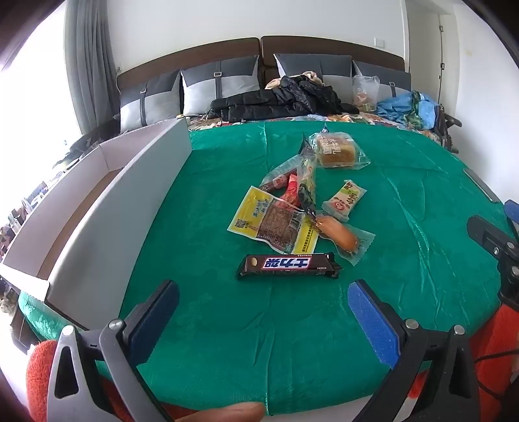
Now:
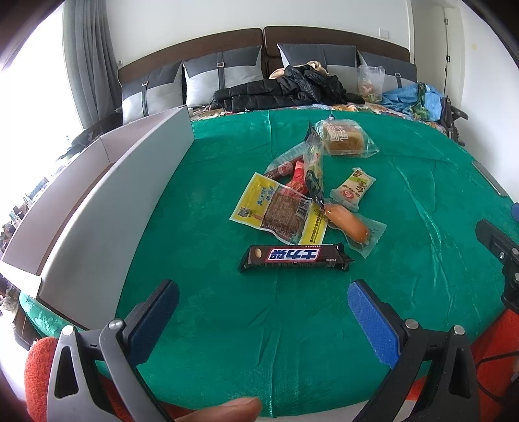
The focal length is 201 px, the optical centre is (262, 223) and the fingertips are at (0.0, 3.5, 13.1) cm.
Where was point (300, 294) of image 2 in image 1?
[292, 299]
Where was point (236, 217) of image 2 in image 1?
[233, 228]
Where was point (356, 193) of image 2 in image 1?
[347, 205]
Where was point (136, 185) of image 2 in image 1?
[138, 195]
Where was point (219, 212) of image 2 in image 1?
[216, 223]
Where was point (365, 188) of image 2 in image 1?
[355, 199]
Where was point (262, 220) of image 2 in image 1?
[257, 231]
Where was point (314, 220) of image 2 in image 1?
[306, 231]
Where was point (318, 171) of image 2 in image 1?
[310, 184]
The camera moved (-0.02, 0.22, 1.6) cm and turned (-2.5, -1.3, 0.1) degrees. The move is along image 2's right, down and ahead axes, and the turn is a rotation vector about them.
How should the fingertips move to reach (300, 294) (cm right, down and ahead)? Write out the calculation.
Same point in image 1: (292, 299)
Lens distortion: small
Corrected for the turn = (292, 299) rotated by (2.5, 1.3, -0.1) degrees = (296, 289)
Shift in y = 289 - 294 = -5 px, too small to triangulate
Estimated depth ~ 17.9 cm
Right of the camera ~ 3.6 cm
Down from the camera ~ 6.7 cm
Offset = (right, down, depth) - fingertips = (3.6, 6.7, 17.9) - (0.0, 3.5, 13.1) = (3.6, 3.2, 4.8) cm
Is that point where the fingertips would close? no
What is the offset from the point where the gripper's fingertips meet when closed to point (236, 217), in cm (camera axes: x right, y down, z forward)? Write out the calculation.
Same point in image 1: (233, 228)
Lens distortion: small
Corrected for the turn = (233, 228) rotated by (2.5, 1.3, -0.1) degrees = (238, 219)
Shift in x = 238 - 236 = 2 px, too small to triangulate
Estimated depth ~ 22.5 cm
Right of the camera = (x - centre x) * depth / focal length = (236 - 262) * 22.5 / 201 = -2.9 cm
Down from the camera = (y - centre y) * depth / focal length = (217 - 223) * 22.5 / 201 = -0.7 cm
Offset = (right, down, depth) - fingertips = (-2.9, -0.7, 22.5) - (0.0, 3.5, 13.1) = (-2.9, -4.2, 9.4) cm
Is that point where the fingertips would close? no
